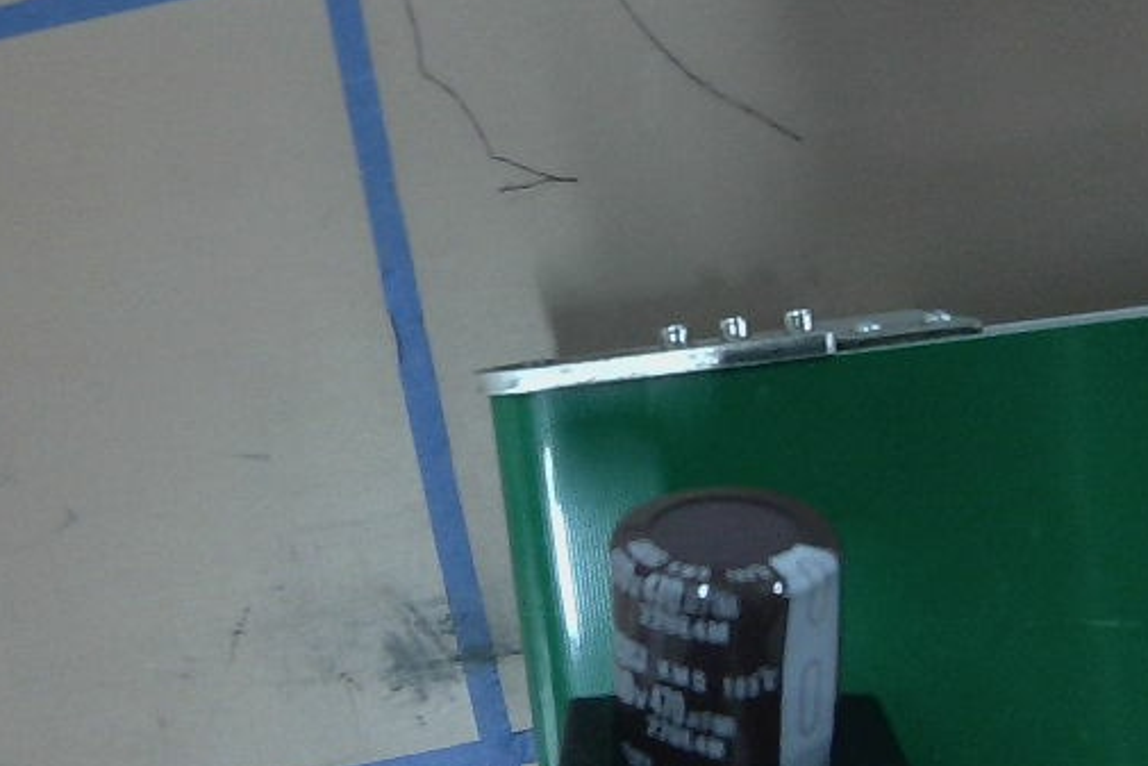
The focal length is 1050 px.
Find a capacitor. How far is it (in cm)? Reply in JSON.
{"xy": [726, 573], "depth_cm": 13.5}
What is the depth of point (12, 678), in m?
0.323
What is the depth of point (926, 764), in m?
0.245
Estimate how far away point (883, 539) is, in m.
0.242
